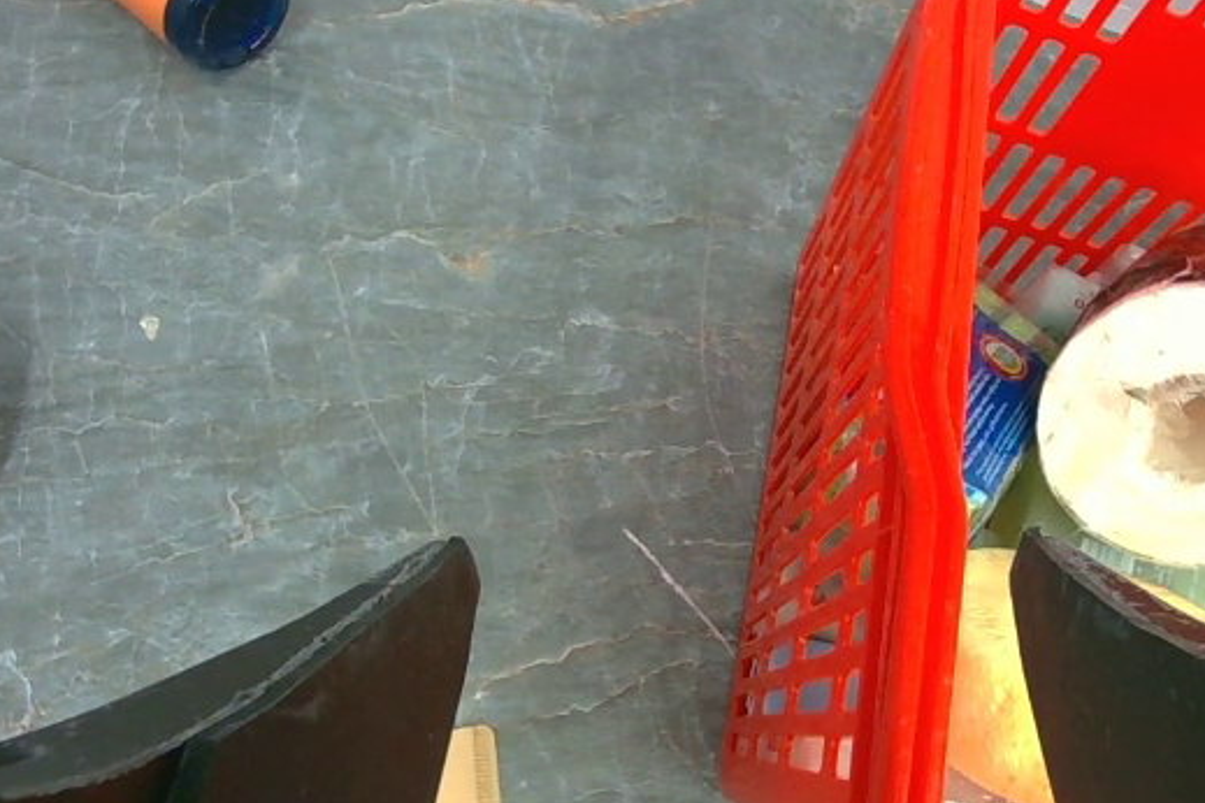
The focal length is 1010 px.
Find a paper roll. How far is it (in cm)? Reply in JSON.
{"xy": [1201, 391], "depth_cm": 31.8}
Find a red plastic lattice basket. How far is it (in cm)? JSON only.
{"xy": [1201, 47], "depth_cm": 35.0}
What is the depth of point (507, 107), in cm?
46.6
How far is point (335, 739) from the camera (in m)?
0.098
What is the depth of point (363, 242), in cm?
42.4
